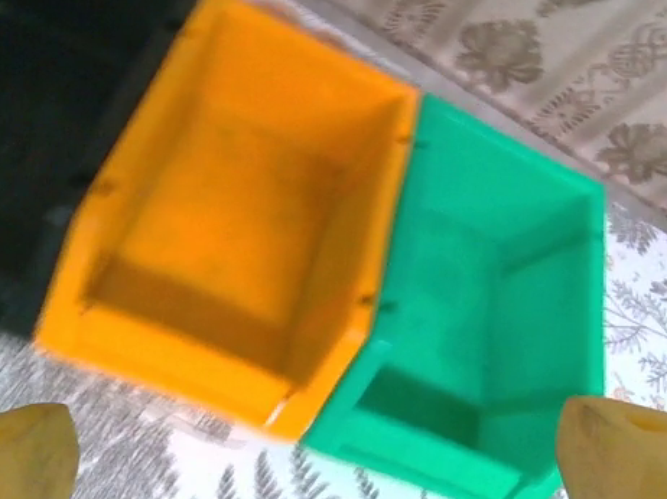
tool tip to the black bin at <6, 35> along axis (meters) = 0.253
the black bin at <6, 35> offset above or below gripper aim (wrist camera) (meters; count up as positive) = +0.029
the yellow-orange bin at <215, 283> side-to-side offset (meters; positive means right) = -0.049
the yellow-orange bin at <215, 283> observed depth (meters) = 0.295
the black bin at <6, 35> sideways distance from gripper (meters; count right as positive) = -0.168
